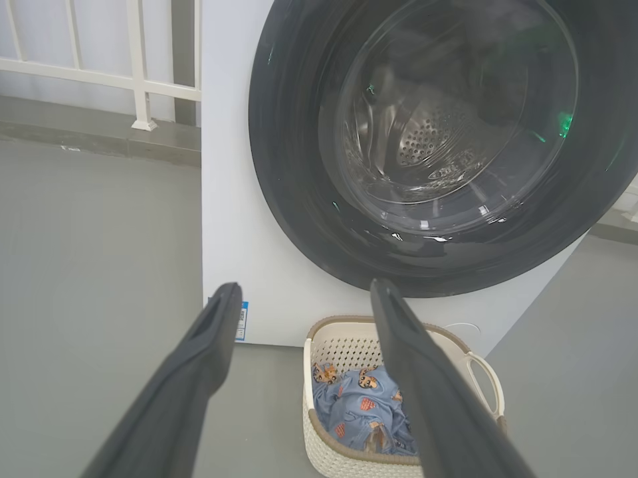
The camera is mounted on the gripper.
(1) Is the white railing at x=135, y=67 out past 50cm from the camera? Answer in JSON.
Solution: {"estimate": true}
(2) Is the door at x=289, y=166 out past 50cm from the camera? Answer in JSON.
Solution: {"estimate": false}
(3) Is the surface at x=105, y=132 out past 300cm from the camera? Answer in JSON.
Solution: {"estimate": false}
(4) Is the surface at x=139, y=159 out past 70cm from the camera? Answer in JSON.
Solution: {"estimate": true}
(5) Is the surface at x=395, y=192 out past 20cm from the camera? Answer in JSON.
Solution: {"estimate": true}
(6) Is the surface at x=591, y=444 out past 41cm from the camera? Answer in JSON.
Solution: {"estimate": true}
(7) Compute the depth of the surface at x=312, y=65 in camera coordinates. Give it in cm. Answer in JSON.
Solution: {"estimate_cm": 33.2}
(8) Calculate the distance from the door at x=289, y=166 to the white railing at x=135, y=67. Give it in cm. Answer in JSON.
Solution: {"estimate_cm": 94.2}
